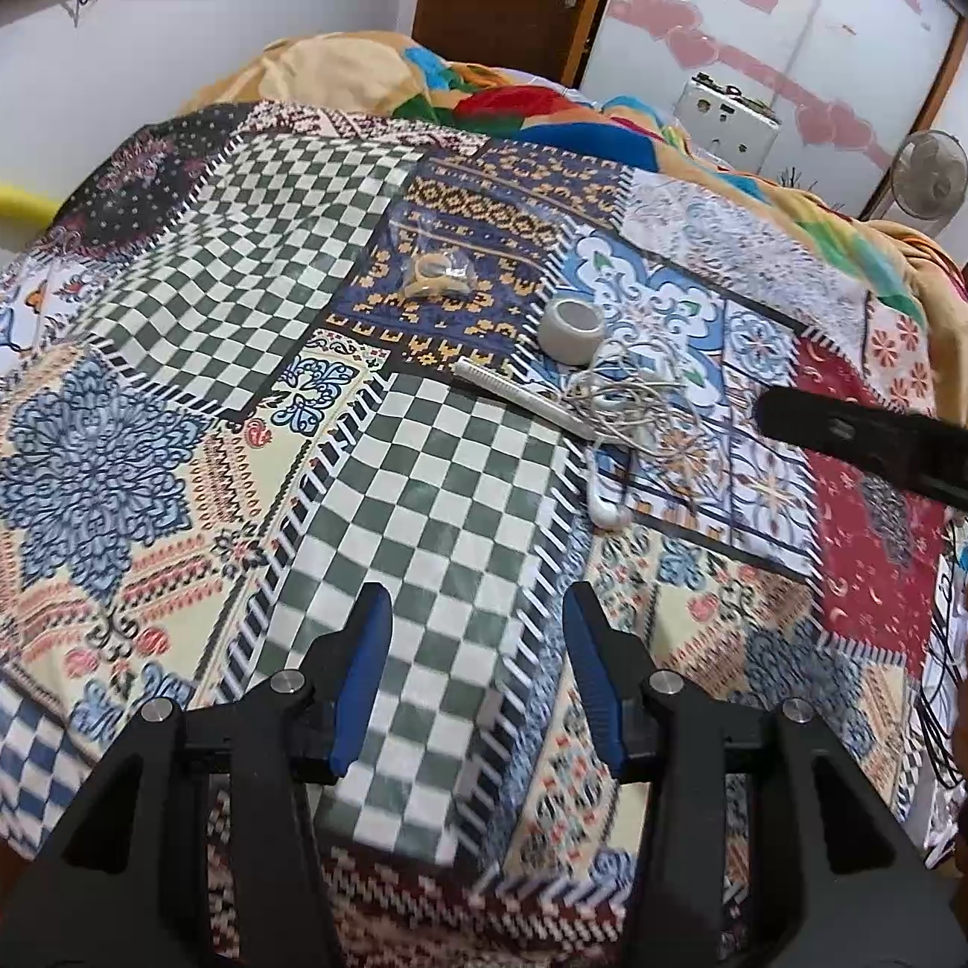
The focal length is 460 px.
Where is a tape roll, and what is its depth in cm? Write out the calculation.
Pixel: (570, 334)
Endpoints: (541, 320), (602, 342)
Size in the image = sqrt((602 - 541)**2 + (342 - 320)**2) = 65 px
Physical size ~ 3.5 cm
Distance = focal length * physical size / size in the image = 460 * 3.5 / 65 = 24.8 cm
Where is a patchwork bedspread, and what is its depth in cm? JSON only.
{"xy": [193, 421], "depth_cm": 19.7}
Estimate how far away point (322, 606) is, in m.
0.164
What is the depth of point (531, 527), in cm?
19.7
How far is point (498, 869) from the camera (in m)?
0.122
